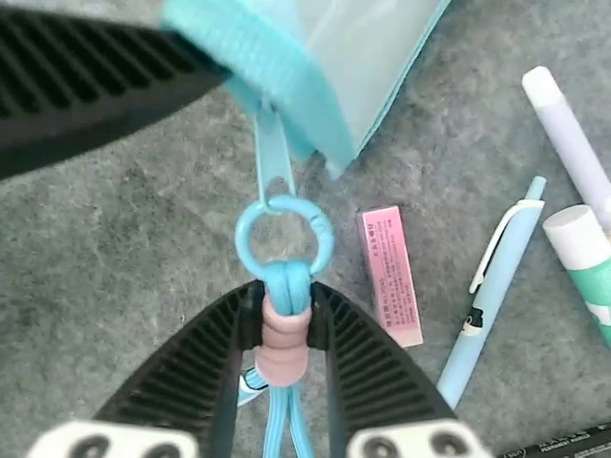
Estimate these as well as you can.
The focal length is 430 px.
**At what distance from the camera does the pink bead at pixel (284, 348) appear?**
approx. 12.9 centimetres

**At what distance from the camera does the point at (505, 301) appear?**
approx. 19.9 centimetres

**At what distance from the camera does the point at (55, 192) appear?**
approx. 18.3 centimetres

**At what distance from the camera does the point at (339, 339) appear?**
approx. 10.9 centimetres

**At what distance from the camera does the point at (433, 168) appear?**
approx. 19.1 centimetres

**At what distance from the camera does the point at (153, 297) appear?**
approx. 18.8 centimetres

